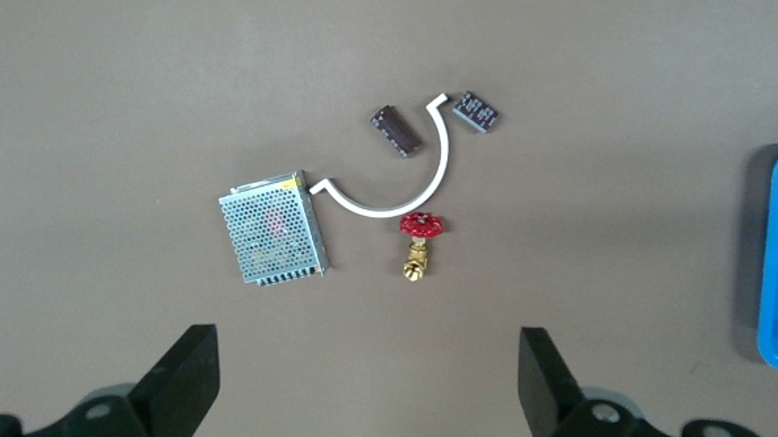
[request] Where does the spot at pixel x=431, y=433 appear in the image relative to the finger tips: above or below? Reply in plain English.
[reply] In the image, the spot at pixel x=431, y=433 is below the finger tips.
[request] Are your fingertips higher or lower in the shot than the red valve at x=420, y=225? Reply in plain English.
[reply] The fingertips are lower in the shot.
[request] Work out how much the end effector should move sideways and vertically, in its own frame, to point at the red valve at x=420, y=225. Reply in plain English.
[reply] The gripper should go 3.3 centimeters to the right and 4.9 centimeters down.
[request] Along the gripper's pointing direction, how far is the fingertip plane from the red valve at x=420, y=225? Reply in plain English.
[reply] Approximately 42.8 centimeters.
